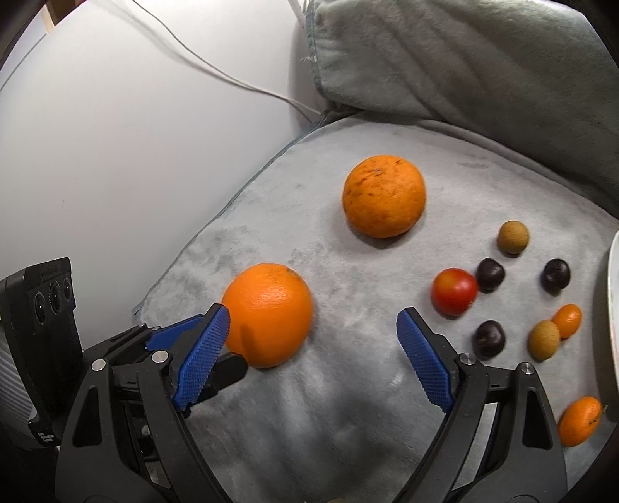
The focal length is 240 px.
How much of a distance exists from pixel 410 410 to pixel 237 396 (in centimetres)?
12.9

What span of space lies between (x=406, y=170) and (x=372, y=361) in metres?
0.142

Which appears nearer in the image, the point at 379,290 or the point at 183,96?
the point at 379,290

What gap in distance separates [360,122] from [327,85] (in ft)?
0.246

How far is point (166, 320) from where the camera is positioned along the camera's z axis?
0.229 meters

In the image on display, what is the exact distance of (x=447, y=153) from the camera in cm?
22.7

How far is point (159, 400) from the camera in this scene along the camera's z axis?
0.155 ft

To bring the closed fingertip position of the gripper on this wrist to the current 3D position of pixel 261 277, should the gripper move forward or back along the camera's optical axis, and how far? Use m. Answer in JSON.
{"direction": "forward", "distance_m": 0.020}

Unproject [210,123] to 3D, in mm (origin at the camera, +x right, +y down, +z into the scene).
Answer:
(-130, -157, 261)

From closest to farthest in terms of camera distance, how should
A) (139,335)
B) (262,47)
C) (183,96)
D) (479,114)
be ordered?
(139,335)
(479,114)
(183,96)
(262,47)

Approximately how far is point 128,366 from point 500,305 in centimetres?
21.6

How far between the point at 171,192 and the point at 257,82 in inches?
7.55

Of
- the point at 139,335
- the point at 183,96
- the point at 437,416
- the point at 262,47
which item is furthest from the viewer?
the point at 262,47

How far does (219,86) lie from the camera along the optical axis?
0.243 meters

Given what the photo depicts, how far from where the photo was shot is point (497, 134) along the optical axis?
0.636 ft

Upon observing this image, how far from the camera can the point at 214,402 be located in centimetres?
15.6

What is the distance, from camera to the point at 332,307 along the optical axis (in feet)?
0.582

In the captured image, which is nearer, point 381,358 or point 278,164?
point 381,358

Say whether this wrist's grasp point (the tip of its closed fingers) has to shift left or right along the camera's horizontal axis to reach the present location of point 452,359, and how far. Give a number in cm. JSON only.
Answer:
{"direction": "right", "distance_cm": 5.0}

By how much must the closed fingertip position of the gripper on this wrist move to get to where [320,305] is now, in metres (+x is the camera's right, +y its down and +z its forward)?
(0.007, 0.011, 0.052)

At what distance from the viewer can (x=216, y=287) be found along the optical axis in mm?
232

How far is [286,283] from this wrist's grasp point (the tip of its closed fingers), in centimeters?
2.8

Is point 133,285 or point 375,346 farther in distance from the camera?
point 133,285

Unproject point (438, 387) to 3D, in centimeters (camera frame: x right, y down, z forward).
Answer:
(4.4, 5.0, 6.3)

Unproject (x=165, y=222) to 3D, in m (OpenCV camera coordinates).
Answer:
(-0.194, -0.029, 0.274)

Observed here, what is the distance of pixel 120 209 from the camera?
0.222 m

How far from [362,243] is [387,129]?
0.186 metres
